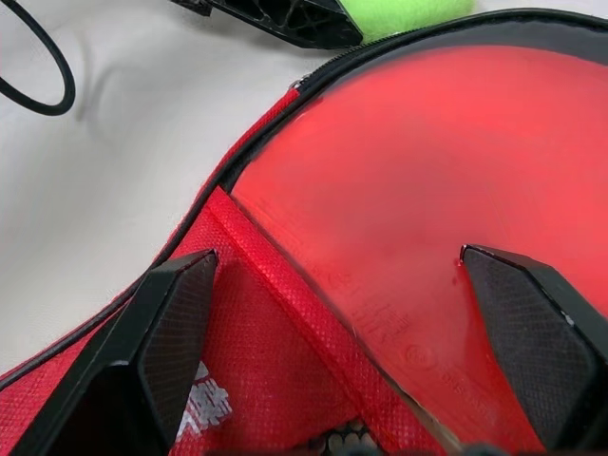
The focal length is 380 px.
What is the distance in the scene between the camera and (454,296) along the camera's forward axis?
0.325 feet

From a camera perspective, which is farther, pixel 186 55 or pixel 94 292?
pixel 186 55

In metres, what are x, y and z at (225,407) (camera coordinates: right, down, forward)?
(-0.018, 0.045, 0.093)

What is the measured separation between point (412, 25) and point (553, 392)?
15.2 centimetres

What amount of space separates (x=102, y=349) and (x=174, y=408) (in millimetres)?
20

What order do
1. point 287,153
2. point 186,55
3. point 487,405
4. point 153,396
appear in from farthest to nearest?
point 186,55 → point 287,153 → point 487,405 → point 153,396

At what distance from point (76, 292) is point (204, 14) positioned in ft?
0.47

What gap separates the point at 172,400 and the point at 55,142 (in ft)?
0.45

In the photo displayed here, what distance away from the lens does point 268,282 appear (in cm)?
10.1

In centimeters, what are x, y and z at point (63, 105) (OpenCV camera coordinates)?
(-10.7, -5.5, 16.8)

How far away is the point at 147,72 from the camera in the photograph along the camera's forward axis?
172 mm

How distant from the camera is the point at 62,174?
0.15 metres

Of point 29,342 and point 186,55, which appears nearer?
point 29,342

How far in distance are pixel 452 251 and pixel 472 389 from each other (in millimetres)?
36

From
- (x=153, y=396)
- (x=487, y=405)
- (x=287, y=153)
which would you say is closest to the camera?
(x=153, y=396)

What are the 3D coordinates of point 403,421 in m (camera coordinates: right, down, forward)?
(0.025, 0.047, 0.089)

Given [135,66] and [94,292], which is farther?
[135,66]

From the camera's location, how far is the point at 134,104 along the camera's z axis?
163mm

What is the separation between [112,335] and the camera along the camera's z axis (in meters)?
0.06

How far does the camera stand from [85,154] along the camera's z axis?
15.3cm

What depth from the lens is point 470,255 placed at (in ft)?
0.32

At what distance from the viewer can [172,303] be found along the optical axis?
0.07 metres

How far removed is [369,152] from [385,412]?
75mm
